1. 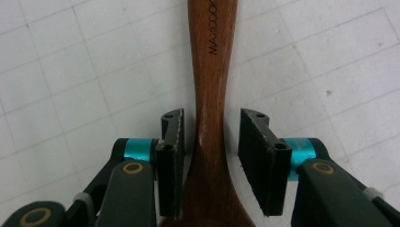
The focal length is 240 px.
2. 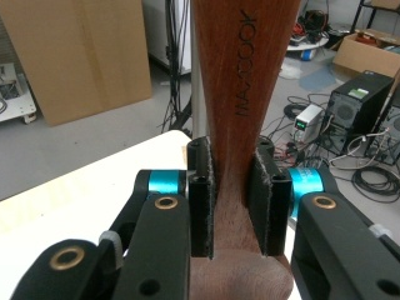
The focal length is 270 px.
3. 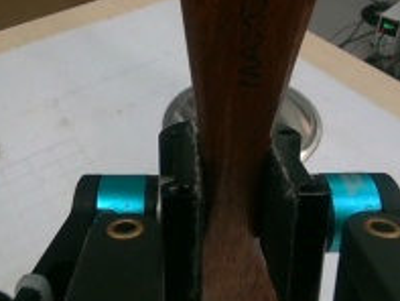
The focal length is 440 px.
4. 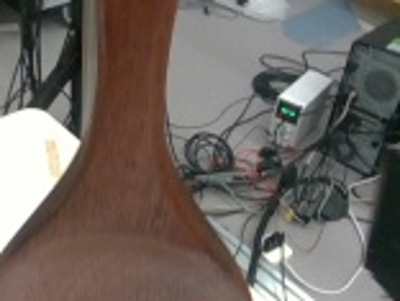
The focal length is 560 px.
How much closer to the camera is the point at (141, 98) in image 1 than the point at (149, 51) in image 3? 0.412 metres
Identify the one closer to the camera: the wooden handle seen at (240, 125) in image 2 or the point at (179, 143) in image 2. the wooden handle seen at (240, 125) in image 2
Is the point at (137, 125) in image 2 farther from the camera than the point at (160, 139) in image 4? yes
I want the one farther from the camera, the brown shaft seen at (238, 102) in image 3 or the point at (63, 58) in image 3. the point at (63, 58) in image 3
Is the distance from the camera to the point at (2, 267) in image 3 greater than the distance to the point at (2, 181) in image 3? no
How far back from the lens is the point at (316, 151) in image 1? 0.074 metres
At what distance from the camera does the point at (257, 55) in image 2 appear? 0.062 metres
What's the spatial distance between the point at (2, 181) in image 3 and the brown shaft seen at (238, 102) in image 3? 0.349 metres
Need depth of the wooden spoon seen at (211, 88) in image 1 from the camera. 0.090 metres
